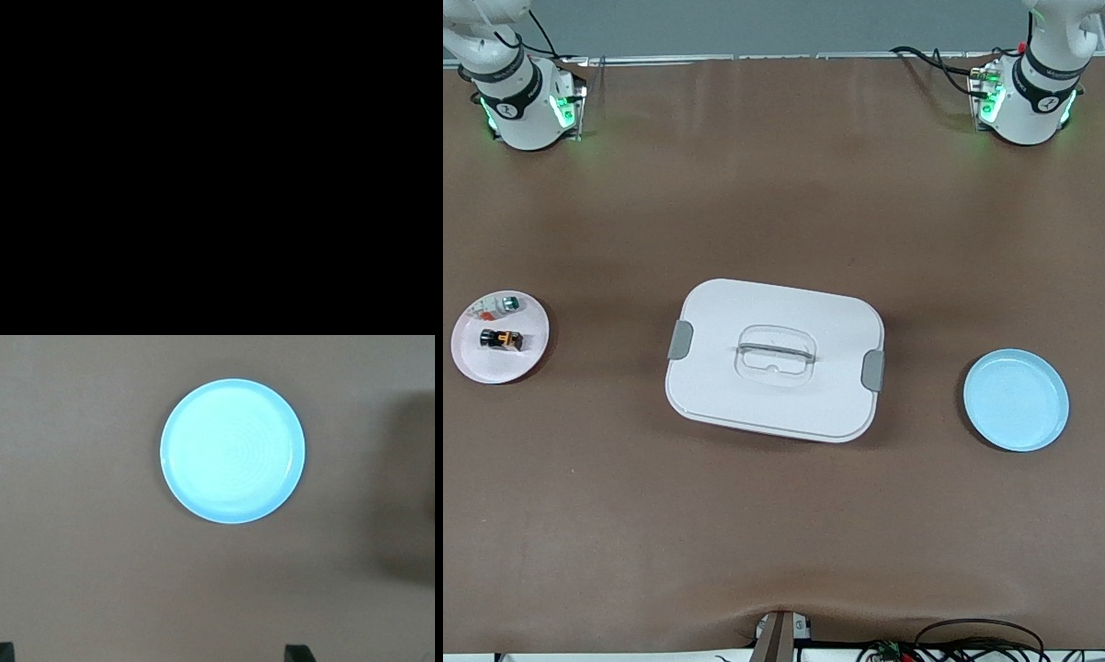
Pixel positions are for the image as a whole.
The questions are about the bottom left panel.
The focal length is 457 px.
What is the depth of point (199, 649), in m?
0.632
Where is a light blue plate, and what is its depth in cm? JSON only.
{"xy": [233, 451], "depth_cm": 60.0}
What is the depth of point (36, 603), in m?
0.630
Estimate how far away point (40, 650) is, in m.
0.636
